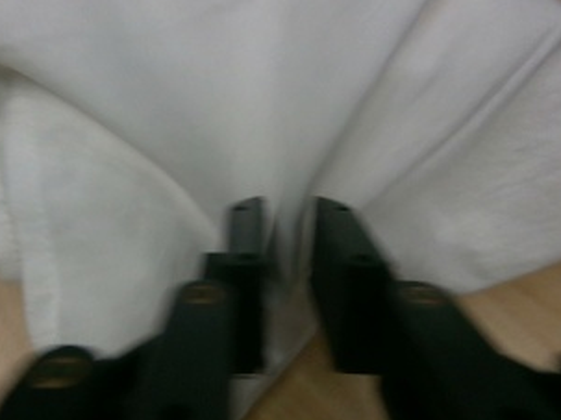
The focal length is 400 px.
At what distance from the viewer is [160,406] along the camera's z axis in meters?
0.051

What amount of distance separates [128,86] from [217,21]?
5.1 cm

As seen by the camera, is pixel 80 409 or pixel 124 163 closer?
pixel 80 409

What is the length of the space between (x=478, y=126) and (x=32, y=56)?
18.5cm

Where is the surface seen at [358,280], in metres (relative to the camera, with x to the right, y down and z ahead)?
(0.015, 0.013, 0.077)

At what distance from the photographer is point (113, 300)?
12.3cm

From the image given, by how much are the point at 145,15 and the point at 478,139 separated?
5.98 inches

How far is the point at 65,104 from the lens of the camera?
159 mm

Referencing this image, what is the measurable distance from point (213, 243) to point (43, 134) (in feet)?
0.262

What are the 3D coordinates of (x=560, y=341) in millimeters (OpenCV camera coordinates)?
(105, 50, 160)

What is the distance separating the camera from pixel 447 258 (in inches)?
5.84

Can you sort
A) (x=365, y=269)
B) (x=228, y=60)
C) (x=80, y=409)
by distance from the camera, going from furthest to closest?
(x=228, y=60) > (x=365, y=269) > (x=80, y=409)

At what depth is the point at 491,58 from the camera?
0.183 m

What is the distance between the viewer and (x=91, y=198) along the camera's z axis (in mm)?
137

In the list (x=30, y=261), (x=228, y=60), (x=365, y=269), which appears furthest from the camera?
(x=228, y=60)

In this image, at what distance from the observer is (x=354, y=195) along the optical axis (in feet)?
0.488

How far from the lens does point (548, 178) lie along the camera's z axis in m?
0.171

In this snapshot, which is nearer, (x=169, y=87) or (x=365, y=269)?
(x=365, y=269)

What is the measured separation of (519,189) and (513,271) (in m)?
0.036

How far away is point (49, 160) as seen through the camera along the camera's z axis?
142 mm

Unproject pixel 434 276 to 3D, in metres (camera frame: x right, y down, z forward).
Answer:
(0.053, 0.023, 0.144)
